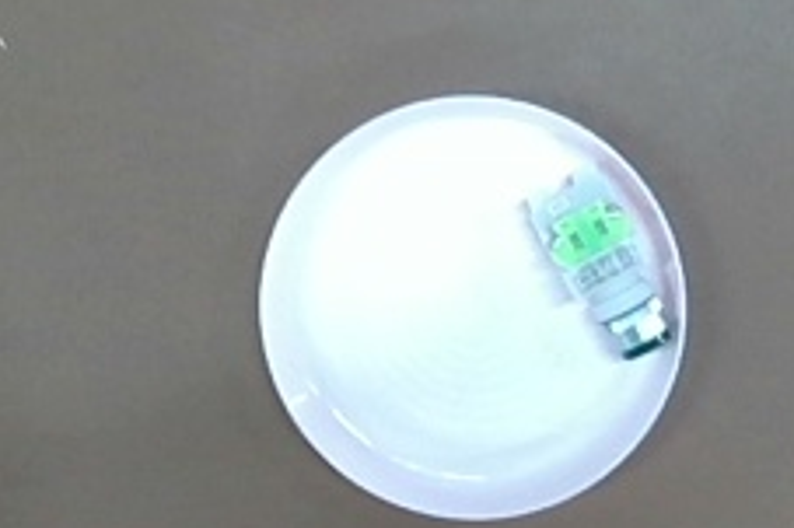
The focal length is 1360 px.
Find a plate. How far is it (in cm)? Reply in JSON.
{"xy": [438, 358], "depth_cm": 60.4}
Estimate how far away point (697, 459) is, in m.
0.615
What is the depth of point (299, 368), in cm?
59.6
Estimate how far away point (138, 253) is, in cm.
59.7
